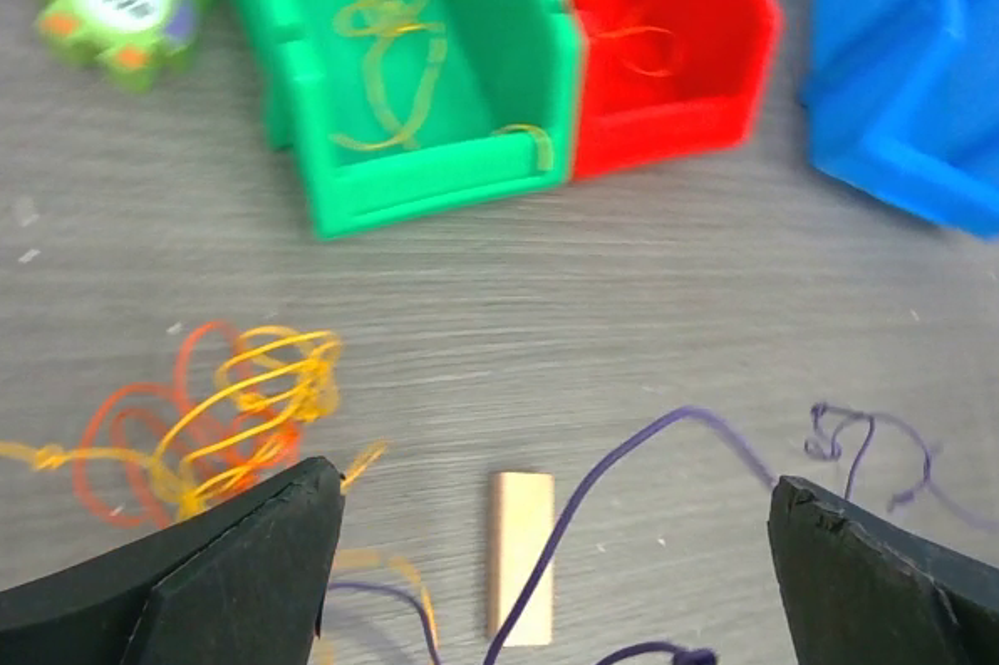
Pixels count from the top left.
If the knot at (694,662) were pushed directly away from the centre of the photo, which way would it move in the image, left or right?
right

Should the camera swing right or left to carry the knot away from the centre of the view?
left

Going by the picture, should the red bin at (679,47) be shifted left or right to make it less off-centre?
left

